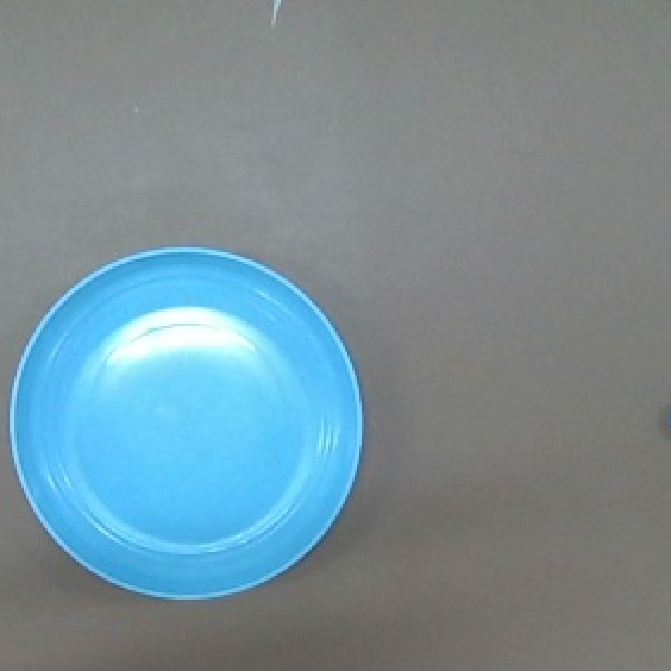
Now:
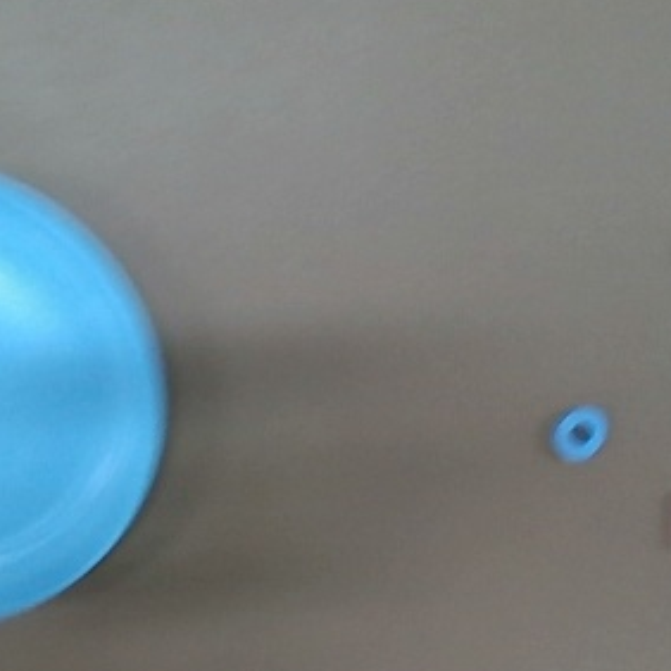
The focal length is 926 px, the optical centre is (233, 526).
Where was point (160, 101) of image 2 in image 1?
[345, 192]
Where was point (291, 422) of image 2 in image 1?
[457, 424]
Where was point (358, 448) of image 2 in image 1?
[512, 442]
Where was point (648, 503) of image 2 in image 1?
out of view
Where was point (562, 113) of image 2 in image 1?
[649, 170]
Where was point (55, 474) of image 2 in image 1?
[279, 476]
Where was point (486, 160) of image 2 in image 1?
[594, 211]
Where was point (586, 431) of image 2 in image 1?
out of view
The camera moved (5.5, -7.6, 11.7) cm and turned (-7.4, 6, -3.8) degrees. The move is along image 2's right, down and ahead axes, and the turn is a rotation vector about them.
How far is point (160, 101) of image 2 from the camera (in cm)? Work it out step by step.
In image 1: (345, 192)
Lens distortion: small
Without the rotation = (345, 192) rotated by (7.4, -6, 3.8) degrees = (278, 59)
Disparity in x = 278 − 160 = 118 px
Pixels from centre = 278 − 233 = 45 px
Depth = (focal length × move right − pixels from centre × move ahead) / disparity = (926 × 5.5 − 45 × 11.7) / 118 = (5093 − 526.5) / 118 = 4566.5 / 118 = 38.7 cm
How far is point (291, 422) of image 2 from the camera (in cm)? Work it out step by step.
In image 1: (457, 424)
Lens distortion: small
Without the rotation = (457, 424) rotated by (7.4, -6, 3.8) degrees = (370, 316)
Disparity in y = 316 − 422 = -106 px
Pixels from centre = 316 − 526 = -210 px
Depth = (focal length × move down − pixels from centre × move ahead) / disparity = (926 × (-7.6) − (-210) × 11.7) / (-106) = (-7037.6 − (-2457)) / (-106) = -4580.6 / (-106) = 43.2 cm
